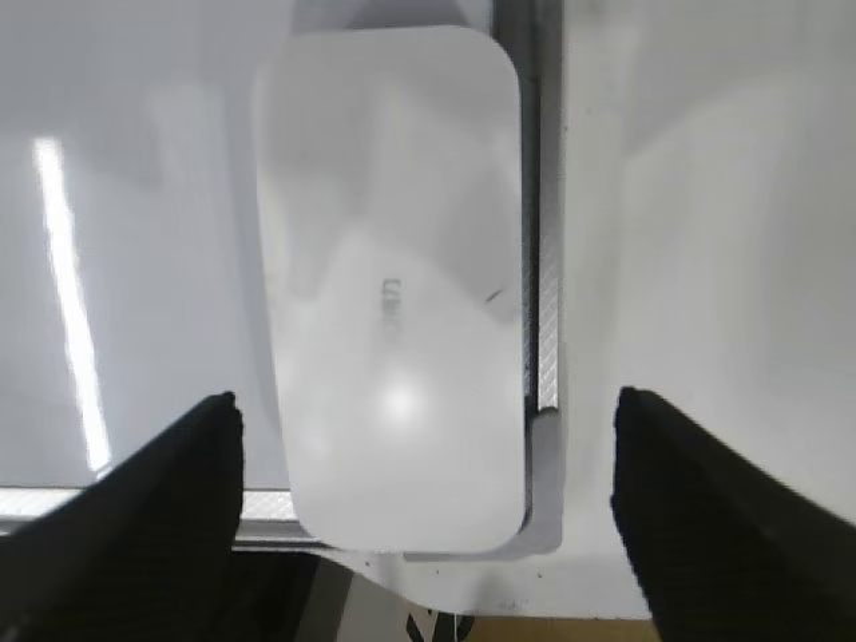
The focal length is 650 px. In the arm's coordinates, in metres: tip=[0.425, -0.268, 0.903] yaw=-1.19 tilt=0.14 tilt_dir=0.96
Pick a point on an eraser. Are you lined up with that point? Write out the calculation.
Eraser: at (388, 280)
Where the gripper would land: (433, 355)
Error right in the image: about -0.011 m
Error up in the image: about 0.018 m
Image right, in the arm's axes = (cos(yaw), sin(yaw)) = (cos(-1.19), sin(-1.19)) = (0.372, -0.928)
Image up, in the arm's axes = (-sin(yaw), cos(yaw)) = (0.928, 0.372)
Move = error right * image right + error up * image up = -0.011 * (0.372, -0.928) + 0.018 * (0.928, 0.372) = (0.013, 0.017) m
New position = tip + move = (0.425, -0.268) + (0.013, 0.017) = (0.438, -0.251) m
Distance to move = sqrt(0.013^2 + 0.017^2) = 0.021 m
Lined up (within 0.02 m)? 0.021 >= 0.02, so no
